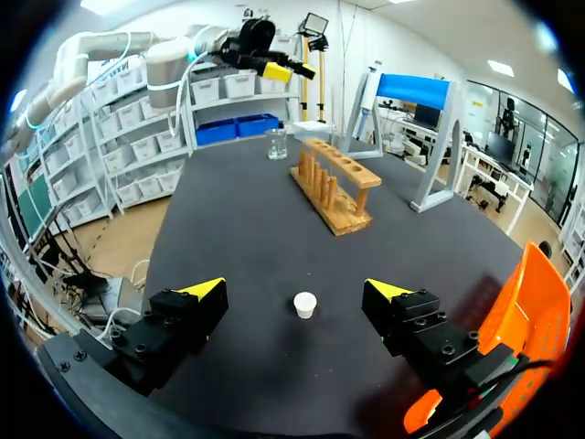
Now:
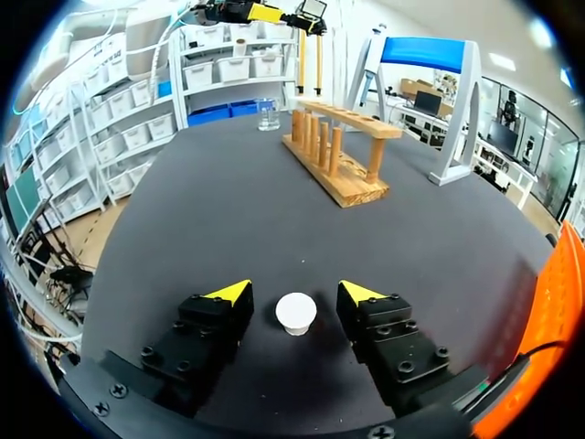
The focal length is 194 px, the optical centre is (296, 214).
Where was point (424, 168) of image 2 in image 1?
[407, 196]
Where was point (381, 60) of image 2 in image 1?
[377, 95]
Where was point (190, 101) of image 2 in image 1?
[197, 115]
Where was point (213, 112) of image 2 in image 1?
[220, 128]
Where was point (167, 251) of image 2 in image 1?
[210, 267]
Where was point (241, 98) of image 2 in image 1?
[247, 112]
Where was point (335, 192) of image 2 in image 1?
[330, 224]
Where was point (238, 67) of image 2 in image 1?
[244, 84]
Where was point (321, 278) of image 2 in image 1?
[319, 285]
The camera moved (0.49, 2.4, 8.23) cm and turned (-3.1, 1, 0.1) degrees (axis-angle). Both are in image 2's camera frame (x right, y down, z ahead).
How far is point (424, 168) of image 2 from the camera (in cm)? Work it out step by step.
Same point in image 1: (407, 196)
Lens distortion: too large to triangulate
Estimated depth ≈ 29.3 cm
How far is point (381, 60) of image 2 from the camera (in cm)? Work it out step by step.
Same point in image 1: (377, 95)
Lens distortion: too large to triangulate
Estimated depth ≈ 30.5 cm
